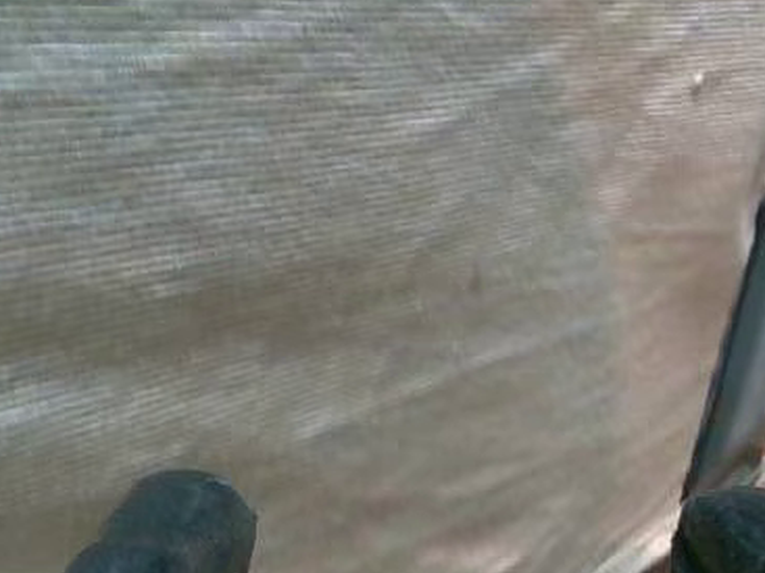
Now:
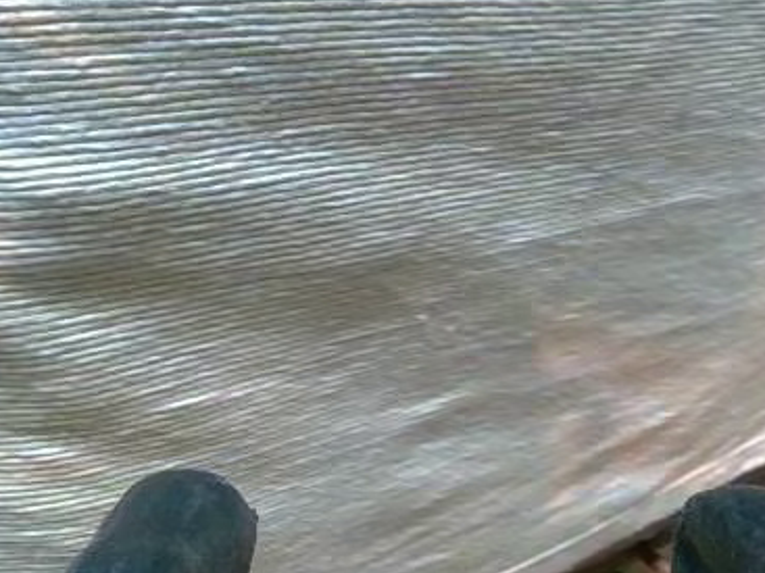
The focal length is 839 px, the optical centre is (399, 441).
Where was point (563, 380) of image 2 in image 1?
[387, 553]
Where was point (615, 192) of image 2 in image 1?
[415, 365]
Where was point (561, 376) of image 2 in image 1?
[384, 550]
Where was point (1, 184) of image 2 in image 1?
out of view
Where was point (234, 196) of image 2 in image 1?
out of view
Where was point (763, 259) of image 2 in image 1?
[587, 397]
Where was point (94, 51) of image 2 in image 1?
out of view
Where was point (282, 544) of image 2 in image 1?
out of view
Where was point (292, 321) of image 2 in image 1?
[44, 564]
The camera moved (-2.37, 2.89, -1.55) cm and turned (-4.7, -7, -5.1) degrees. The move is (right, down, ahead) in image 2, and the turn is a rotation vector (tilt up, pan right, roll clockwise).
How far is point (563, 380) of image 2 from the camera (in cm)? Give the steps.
Match in image 1: (387, 553)
Lens distortion: small
Corrected for the turn = (387, 553) rotated by (4.7, 7, 5.1) degrees = (483, 487)
Disparity in y = 487 - 380 = 107 px
Pixels from centre = 487 - 441 = 46 px
Depth = (focal length × move down - pixels from centre × move ahead) / disparity = (839 × 2.89 - 46 × (-1.55)) / 107 = (2424.71 - (-71.3)) / 107 = 2496.01 / 107 = 23.3 cm
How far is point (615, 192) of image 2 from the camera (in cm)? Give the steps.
Match in image 1: (415, 365)
Lens distortion: small
Corrected for the turn = (415, 365) rotated by (4.7, 7, 5.1) degrees = (529, 300)
Disparity in y = 300 - 192 = 108 px
Pixels from centre = 300 - 441 = -141 px
Depth = (focal length × move down - pixels from centre × move ahead) / disparity = (839 × 2.89 - (-141) × (-1.55)) / 108 = (2424.71 - 218.55) / 108 = 2206.16 / 108 = 20.4 cm
